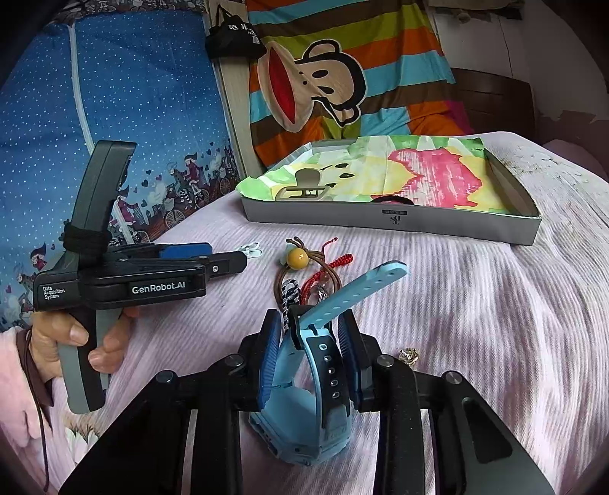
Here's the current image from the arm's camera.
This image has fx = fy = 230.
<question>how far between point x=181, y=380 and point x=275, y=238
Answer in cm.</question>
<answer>approx 18.8 cm</answer>
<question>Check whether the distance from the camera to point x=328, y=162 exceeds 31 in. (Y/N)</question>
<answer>N</answer>
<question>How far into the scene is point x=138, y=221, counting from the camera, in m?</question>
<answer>Close to 0.695 m.</answer>
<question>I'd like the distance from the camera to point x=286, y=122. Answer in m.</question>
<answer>Around 1.202 m.</answer>
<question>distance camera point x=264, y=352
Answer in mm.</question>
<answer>Looks like 85 mm.</answer>
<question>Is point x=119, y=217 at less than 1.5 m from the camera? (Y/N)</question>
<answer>Y</answer>
